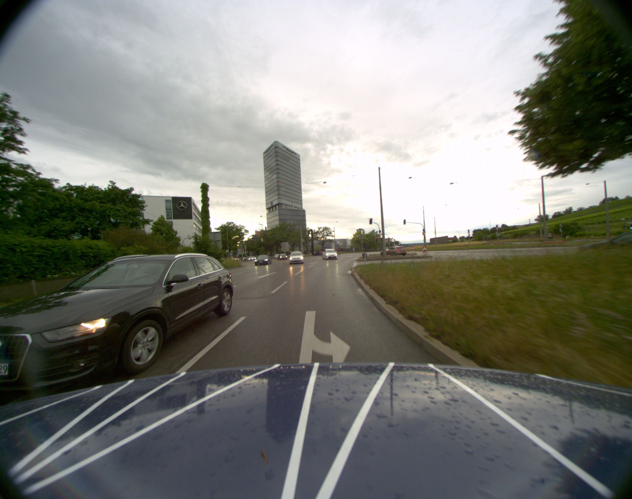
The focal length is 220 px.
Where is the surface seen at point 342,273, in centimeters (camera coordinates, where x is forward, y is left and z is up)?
(1490, -173, -142)

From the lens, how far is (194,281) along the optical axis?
14.6ft

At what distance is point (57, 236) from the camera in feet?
82.0

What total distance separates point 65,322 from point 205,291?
214 centimetres

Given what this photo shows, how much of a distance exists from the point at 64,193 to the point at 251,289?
13694mm

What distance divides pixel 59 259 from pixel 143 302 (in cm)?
1539

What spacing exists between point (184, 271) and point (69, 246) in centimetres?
1481

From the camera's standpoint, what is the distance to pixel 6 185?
37.0 feet

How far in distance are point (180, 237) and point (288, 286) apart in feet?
249

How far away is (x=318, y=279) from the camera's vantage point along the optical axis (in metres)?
12.4

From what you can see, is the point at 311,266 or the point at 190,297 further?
the point at 311,266

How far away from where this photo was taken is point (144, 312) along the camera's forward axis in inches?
123

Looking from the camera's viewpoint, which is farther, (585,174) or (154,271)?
(585,174)

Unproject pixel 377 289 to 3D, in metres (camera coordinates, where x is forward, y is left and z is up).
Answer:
(7.59, -2.07, -1.28)

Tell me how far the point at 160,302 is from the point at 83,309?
2.71 ft

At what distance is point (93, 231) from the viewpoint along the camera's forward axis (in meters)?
27.6

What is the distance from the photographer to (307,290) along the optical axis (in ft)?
30.3

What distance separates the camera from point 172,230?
6508cm

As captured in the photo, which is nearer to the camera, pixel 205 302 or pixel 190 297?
pixel 190 297

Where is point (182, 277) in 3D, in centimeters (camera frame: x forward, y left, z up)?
(479, 292, -56)

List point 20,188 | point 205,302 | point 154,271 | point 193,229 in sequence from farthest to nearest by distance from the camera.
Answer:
point 193,229 → point 20,188 → point 205,302 → point 154,271

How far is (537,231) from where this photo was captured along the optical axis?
7982 centimetres

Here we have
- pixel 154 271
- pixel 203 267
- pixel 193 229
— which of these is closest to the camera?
pixel 154 271
